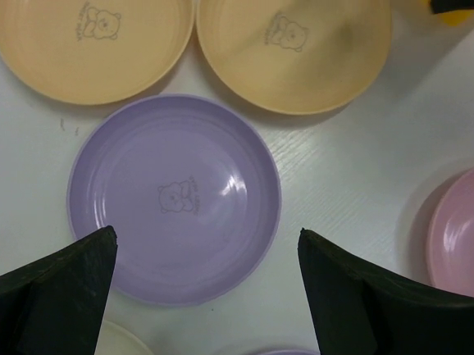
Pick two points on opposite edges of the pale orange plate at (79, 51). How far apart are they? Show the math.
True size ≈ 17.5 cm
Opposite edges: (0, 52), (182, 52)
Size in the image = 182 - 0 = 182 px
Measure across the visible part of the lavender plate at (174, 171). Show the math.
True size ≈ 19.9 cm
Opposite edges: (112, 116), (241, 281)
Size in the image = √((241 - 112)² + (281 - 116)²) = 209 px
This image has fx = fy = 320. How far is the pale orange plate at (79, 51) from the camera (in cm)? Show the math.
Depth = focal length × true size / size in the image = 320 × 17.5 / 182 = 30.8 cm
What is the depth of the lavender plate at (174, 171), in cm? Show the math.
Depth = focal length × true size / size in the image = 320 × 19.9 / 209 = 30.5 cm
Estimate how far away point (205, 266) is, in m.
0.317
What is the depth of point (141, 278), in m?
0.313
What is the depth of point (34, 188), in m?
0.318
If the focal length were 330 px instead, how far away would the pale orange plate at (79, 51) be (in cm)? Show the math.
Depth = focal length × true size / size in the image = 330 × 17.5 / 182 = 31.7 cm
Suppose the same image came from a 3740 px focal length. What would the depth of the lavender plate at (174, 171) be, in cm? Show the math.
Depth = focal length × true size / size in the image = 3740 × 19.9 / 209 = 356.1 cm
